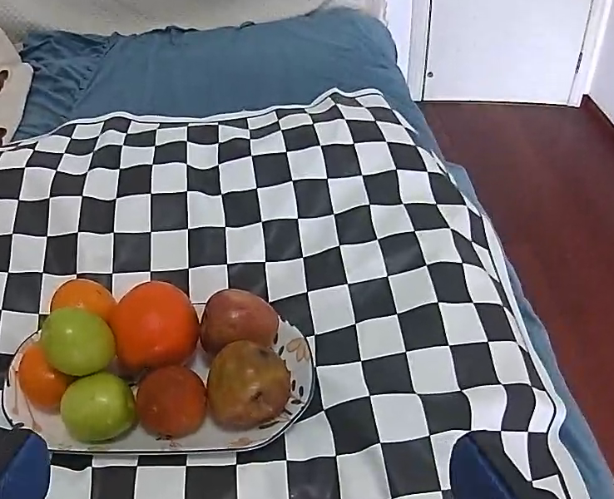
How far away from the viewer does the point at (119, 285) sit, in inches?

19.3 inches

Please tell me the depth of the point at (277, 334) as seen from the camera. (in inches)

17.6 inches

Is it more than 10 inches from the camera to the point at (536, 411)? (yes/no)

yes

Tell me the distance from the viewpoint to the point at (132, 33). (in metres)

1.735 metres

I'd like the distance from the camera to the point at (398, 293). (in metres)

0.478 metres

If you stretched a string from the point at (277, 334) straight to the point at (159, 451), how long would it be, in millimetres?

144 millimetres

